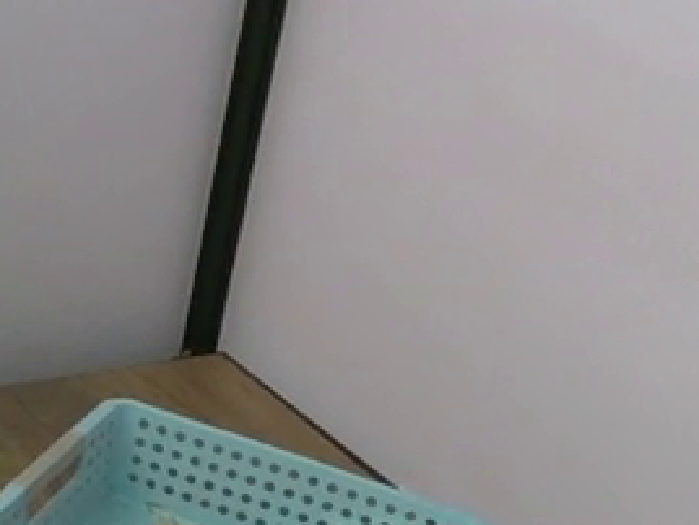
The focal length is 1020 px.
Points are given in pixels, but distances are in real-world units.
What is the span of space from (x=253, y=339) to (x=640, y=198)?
0.464 meters

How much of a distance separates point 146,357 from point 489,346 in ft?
1.375

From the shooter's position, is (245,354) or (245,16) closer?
(245,16)

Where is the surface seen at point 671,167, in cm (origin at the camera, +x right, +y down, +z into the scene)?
(21.8, -6.3, 70.8)

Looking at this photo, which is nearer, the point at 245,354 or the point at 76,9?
the point at 76,9

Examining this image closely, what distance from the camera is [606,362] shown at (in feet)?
2.465

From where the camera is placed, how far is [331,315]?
967mm

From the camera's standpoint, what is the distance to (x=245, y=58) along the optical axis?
1000 mm

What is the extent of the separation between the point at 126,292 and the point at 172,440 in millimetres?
321

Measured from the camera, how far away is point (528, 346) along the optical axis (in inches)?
31.54

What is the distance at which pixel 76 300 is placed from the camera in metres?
0.993

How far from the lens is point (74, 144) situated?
3.033 ft

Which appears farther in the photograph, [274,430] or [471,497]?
[274,430]

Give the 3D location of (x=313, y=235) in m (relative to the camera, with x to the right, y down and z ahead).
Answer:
(-0.036, -0.025, 0.979)

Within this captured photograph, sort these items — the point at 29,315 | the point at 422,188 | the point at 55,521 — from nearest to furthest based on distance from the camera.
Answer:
the point at 55,521 → the point at 422,188 → the point at 29,315

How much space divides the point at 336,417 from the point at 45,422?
0.276 meters

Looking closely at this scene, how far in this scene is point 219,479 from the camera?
74.0 centimetres

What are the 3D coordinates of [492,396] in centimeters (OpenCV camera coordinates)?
(11.6, 11.0, 82.9)

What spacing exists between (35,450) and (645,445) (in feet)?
1.552

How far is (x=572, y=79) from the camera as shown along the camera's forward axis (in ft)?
2.498

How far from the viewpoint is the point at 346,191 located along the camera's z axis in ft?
3.092

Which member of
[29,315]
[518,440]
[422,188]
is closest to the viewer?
[518,440]

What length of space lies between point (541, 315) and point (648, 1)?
237 mm
